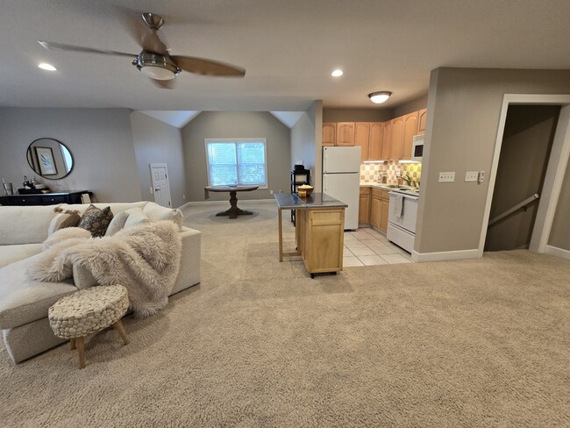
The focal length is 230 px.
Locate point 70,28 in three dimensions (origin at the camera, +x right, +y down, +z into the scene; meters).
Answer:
(-1.69, -1.46, 1.78)

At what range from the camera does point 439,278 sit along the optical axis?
262 cm

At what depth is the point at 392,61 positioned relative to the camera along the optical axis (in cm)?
250

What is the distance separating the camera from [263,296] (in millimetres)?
2332

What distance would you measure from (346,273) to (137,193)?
4.47m

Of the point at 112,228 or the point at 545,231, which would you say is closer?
the point at 112,228

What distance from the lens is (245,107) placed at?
4707 mm

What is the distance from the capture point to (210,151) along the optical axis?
24.5 feet

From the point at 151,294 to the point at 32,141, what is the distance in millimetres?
4847

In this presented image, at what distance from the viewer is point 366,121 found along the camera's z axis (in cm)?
491

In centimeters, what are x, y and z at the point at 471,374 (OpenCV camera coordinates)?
(118, 102, 144)

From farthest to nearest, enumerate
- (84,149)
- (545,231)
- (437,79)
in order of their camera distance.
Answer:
(84,149)
(545,231)
(437,79)

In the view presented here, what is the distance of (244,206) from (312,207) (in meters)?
5.04

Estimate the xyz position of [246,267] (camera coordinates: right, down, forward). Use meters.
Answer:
(-0.51, 0.70, 3.01)

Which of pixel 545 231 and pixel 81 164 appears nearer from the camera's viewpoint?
pixel 545 231

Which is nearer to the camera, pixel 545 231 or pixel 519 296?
pixel 519 296

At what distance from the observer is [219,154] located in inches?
297

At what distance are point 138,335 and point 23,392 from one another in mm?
615

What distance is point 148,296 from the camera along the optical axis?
2.06 meters

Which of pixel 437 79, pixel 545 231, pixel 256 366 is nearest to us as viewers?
pixel 256 366

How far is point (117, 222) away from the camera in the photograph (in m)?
2.44

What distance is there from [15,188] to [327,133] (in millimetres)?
6377

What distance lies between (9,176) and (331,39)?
21.2 feet
